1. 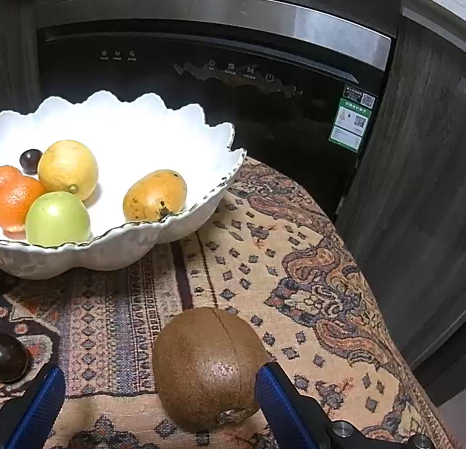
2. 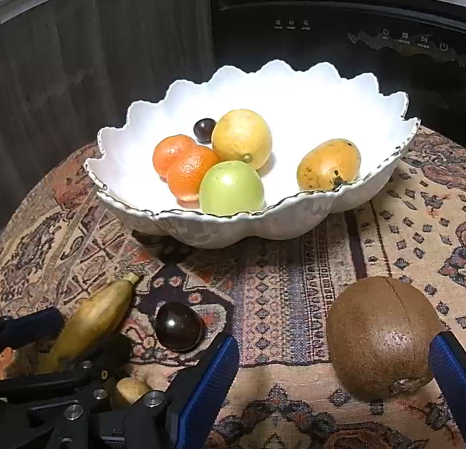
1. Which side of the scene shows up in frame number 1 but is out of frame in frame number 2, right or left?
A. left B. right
B.
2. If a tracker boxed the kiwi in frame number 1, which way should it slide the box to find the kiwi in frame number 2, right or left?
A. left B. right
B.
